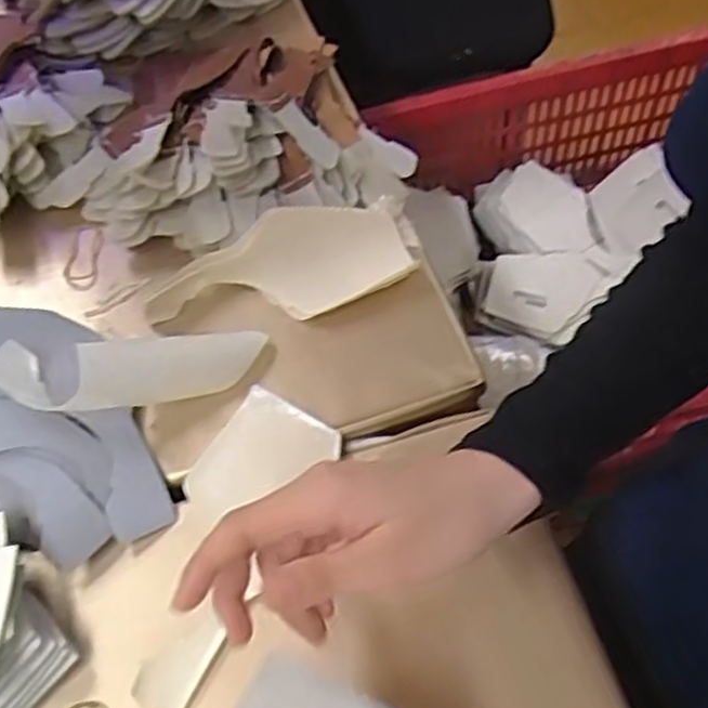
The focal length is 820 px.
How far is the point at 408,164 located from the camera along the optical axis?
1.940 feet

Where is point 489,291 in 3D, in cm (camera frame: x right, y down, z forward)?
(14.0, -6.5, 86.5)

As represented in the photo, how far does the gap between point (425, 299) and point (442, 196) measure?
0.43m

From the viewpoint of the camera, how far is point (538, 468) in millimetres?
395

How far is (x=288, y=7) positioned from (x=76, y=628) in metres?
0.53

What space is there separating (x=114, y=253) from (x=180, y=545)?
216mm

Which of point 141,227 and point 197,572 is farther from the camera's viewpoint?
point 141,227

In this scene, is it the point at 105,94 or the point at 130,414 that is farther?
the point at 105,94

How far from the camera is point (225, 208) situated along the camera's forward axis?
549mm

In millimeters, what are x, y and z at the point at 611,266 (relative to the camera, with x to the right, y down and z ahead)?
(272, -93, 893)

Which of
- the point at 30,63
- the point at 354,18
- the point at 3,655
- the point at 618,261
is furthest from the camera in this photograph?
the point at 354,18

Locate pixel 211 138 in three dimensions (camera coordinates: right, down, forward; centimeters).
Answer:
(-9.0, -13.7, 51.3)

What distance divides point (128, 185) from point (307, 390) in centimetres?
18.1

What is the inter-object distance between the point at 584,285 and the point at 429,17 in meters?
0.68

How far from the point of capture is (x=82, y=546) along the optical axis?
445mm

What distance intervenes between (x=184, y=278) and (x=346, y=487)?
0.24m

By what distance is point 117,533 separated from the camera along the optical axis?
0.46 metres

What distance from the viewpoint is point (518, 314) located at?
860 millimetres

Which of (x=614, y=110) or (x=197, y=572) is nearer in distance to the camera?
(x=197, y=572)

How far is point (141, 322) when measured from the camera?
0.54 meters

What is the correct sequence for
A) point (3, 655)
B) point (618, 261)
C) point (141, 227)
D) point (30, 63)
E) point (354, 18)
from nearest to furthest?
point (3, 655) < point (141, 227) < point (30, 63) < point (618, 261) < point (354, 18)

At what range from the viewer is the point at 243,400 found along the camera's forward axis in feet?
1.66

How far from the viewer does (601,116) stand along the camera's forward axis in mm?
957
